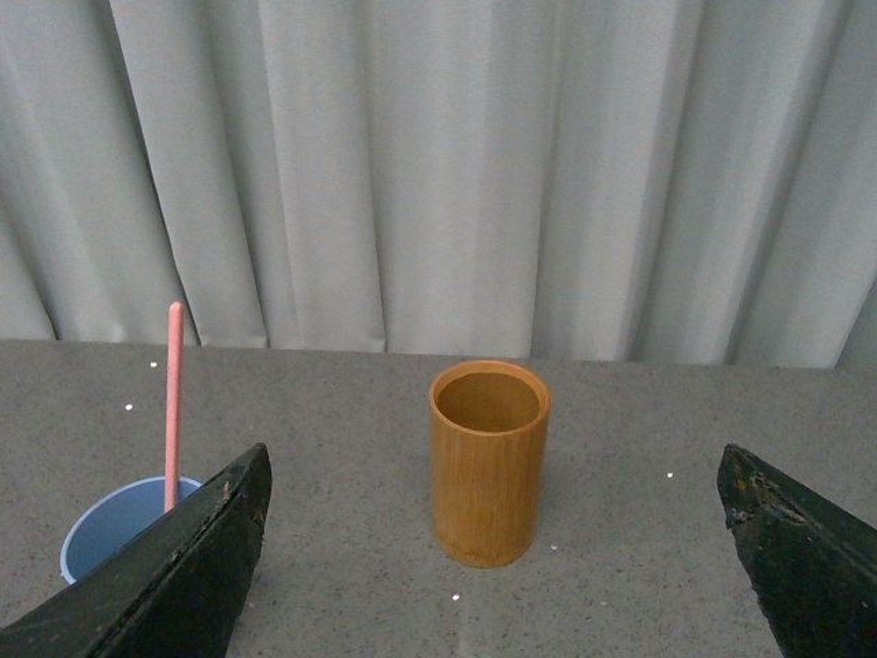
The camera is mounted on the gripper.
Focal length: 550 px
Projected onto the approach axis, the distance from the fingertips to the blue cup comes to 5.7 inches.
From the look of it, the holder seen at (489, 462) is 13.4 inches from the camera.
The blue cup is positioned to the gripper's left.
The vertical component of the blue cup's offset from the gripper axis, in the wrist image, is 7.5 inches down.
The in-plane displacement between the gripper axis and the holder amounts to 0.9 inches to the right and 6.7 inches down.
Along where the gripper points, the separation between its tips and the chopstick is 5.8 inches.
With respect to the fingers, the chopstick is located on the left.
